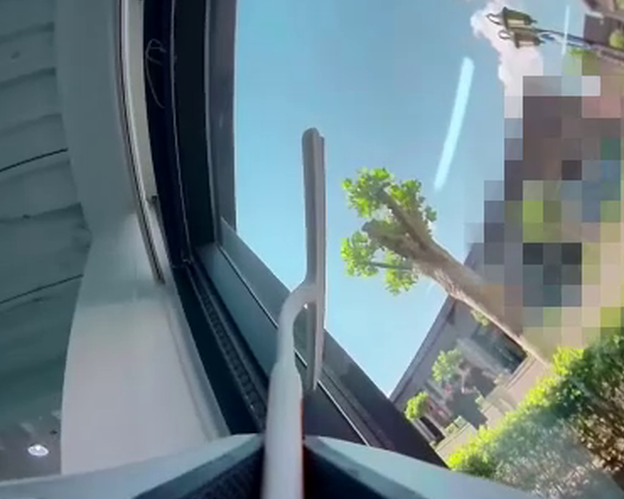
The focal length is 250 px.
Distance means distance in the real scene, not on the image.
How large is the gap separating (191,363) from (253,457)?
0.34 meters

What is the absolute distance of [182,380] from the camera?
31.4 cm

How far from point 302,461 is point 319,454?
1.1 centimetres

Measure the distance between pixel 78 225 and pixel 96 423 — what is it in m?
1.33

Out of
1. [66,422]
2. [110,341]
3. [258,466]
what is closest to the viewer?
[258,466]

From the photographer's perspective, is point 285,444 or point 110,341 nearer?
point 285,444

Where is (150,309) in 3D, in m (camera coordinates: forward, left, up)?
(0.442, 0.322, -0.108)

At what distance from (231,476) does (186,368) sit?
341mm

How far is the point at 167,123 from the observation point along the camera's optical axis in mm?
380

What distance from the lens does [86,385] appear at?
0.27 meters

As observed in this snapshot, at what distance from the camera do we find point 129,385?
11.36 inches

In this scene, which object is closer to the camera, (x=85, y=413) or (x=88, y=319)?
(x=85, y=413)

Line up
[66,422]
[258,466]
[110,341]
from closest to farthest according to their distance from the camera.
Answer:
[258,466] < [66,422] < [110,341]

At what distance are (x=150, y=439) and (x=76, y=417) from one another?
0.13 metres

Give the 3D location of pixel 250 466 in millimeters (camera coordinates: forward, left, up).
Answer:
(68, 21, -76)

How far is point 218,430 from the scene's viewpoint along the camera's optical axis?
0.833 ft

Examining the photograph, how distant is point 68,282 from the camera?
1115mm

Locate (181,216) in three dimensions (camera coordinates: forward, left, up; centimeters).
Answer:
(45.3, 24.3, 7.0)

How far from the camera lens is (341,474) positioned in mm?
61

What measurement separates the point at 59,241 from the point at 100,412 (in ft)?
4.45

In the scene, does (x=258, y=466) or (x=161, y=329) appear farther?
(x=161, y=329)

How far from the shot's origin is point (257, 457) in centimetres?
7.2

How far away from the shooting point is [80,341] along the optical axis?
1.128 ft
